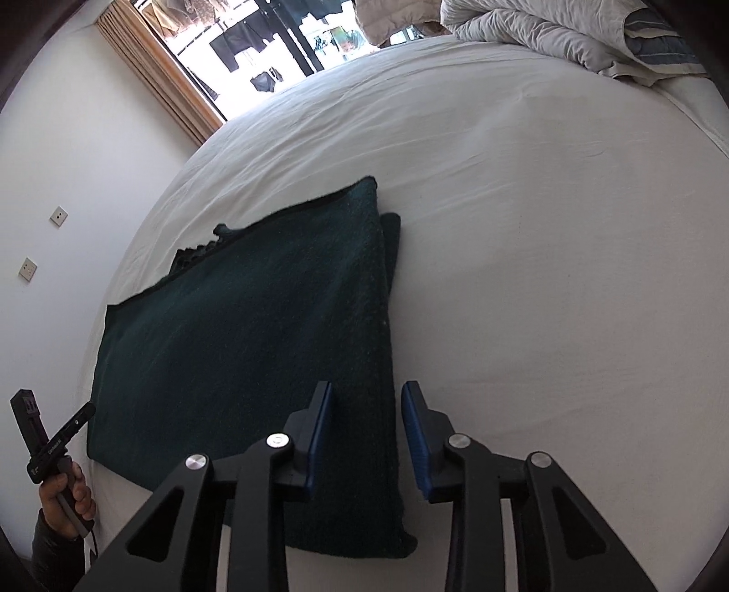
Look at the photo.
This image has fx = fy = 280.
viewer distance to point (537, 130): 0.213 meters.
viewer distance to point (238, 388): 0.168 meters.
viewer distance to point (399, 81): 0.419 meters.
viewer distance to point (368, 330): 0.153 meters.
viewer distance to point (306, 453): 0.075 meters.
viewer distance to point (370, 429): 0.131 meters.
